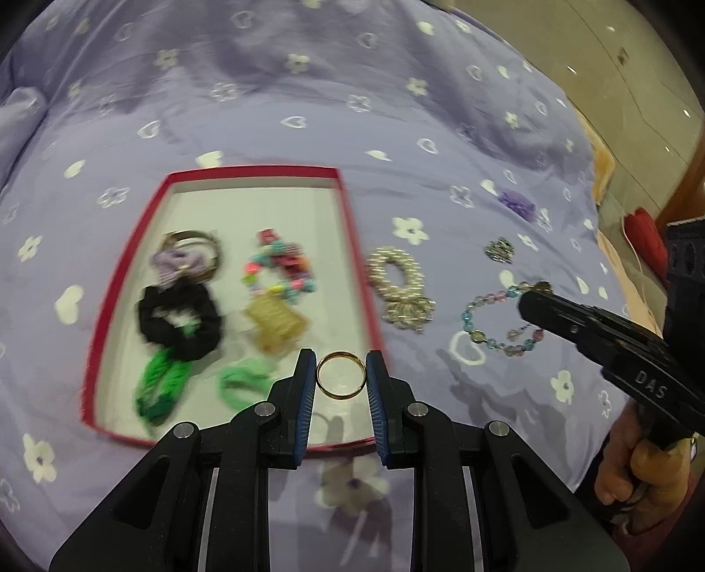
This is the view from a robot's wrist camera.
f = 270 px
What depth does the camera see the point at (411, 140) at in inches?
I'd estimate 17.0 in.

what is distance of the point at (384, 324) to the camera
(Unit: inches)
About 8.8 in.

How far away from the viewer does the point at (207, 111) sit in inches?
About 13.0 in from the camera.

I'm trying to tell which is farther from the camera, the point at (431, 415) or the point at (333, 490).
It's the point at (333, 490).

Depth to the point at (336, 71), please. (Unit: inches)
15.2 in or so.

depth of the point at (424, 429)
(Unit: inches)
Maybe 2.7 in.

